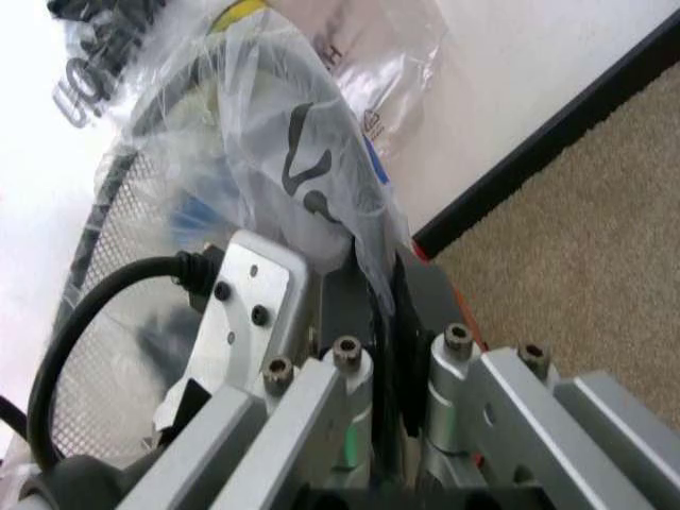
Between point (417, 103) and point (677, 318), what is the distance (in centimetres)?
29.7

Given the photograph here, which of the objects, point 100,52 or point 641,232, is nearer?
point 100,52

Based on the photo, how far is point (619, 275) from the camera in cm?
37.1

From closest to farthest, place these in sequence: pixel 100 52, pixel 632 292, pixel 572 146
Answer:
pixel 100 52
pixel 632 292
pixel 572 146

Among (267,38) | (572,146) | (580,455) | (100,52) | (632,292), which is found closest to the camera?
(580,455)

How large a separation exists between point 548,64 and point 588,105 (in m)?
0.08

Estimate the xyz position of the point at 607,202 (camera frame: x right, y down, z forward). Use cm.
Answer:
(32.4, -4.8, 40.8)

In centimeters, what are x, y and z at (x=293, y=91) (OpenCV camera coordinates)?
(-1.5, -4.3, 12.1)

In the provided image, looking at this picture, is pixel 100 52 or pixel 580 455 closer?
pixel 580 455

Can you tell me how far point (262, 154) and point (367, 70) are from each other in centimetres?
26.4

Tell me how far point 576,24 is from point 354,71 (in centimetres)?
25.9

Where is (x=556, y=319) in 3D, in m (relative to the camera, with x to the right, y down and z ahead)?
(0.256, 0.055, 0.398)

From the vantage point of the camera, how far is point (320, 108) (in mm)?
117

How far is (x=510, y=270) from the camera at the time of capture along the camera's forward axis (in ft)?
1.49

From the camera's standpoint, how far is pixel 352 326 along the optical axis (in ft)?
0.31

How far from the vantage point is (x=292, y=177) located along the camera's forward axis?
4.80 inches

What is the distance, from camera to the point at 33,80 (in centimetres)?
33.5

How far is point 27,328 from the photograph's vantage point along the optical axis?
50.5 cm

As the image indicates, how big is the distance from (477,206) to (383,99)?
0.683ft

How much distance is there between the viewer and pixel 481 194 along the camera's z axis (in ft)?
1.57

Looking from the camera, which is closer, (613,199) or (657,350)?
(657,350)

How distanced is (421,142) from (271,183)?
1.100 ft

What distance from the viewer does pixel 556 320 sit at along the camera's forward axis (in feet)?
1.30
